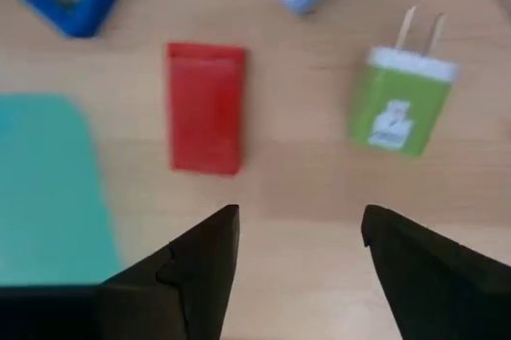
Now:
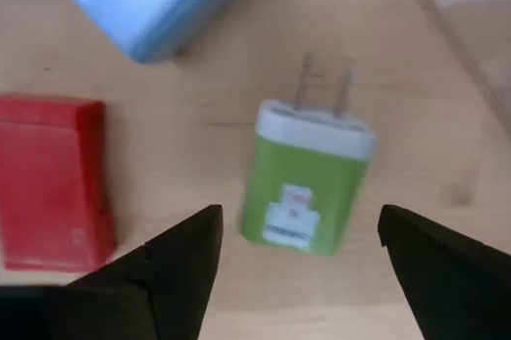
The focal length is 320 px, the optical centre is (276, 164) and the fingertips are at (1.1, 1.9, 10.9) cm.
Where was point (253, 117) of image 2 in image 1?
[359, 57]
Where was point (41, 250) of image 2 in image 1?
[198, 156]
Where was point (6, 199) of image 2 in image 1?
[180, 117]
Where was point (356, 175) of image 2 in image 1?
[443, 95]
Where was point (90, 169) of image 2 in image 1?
[238, 98]
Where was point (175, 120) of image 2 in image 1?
[297, 63]
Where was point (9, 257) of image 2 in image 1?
[175, 161]
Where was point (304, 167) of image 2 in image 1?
[404, 84]
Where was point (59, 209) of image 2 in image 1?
[215, 125]
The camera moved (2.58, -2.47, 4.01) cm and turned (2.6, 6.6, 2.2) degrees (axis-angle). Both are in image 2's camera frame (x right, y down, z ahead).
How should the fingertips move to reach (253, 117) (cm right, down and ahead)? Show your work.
Match in image 1: (359, 57)
Lens distortion: small
With the camera's turn undone = (359, 57) rotated by (-2.6, -6.6, -2.2) degrees = (316, 73)
Parallax in x = 316 − 253 = 63 px
Pixels from centre = 316 − 276 = 40 px
Depth = (focal length × move right − pixels from centre × move ahead) ÷ parallax = (320 × 2.58 − 40 × 4.01) ÷ 63 = (825.6 − 160.4) ÷ 63 = 665.2 ÷ 63 = 10.6 cm
Right of the camera = (x − centre x) × depth ÷ focal length = (253 − 276) × 10.6 ÷ 320 = -0.8 cm
Down from the camera = (y − centre y) × depth ÷ focal length = (117 − 164) × 10.6 ÷ 320 = -1.6 cm
From the fingertips = (right, down, depth) − fingertips = (-0.8, -1.6, 10.6) − (1.1, 1.9, 10.9) = (-1.9, -3.5, -0.3) cm
If I closed now, would that point be between the fingertips? no
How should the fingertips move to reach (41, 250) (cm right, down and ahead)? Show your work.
Match in image 1: (198, 156)
Lens distortion: small
With the camera's turn undone = (198, 156) rotated by (-2.6, -6.6, -2.2) degrees = (158, 174)
Parallax in x = 158 − 41 = 117 px
Pixels from centre = 158 − 276 = -118 px
Depth = (focal length × move right − pixels from centre × move ahead) ÷ parallax = (320 × 2.58 − (-118) × 4.01) ÷ 117 = (825.6 − (-473.18)) ÷ 117 = 1298.78 ÷ 117 = 11.1 cm
Right of the camera = (x − centre x) × depth ÷ focal length = (41 − 276) × 11.1 ÷ 320 = -8.2 cm
Down from the camera = (y − centre y) × depth ÷ focal length = (250 − 164) × 11.1 ÷ 320 = 3.0 cm
From the fingertips = (right, down, depth) − fingertips = (-8.2, 3.0, 11.1) − (1.1, 1.9, 10.9) = (-9.3, 1.1, 0.2) cm
If I closed now, would that point be between the fingertips? no
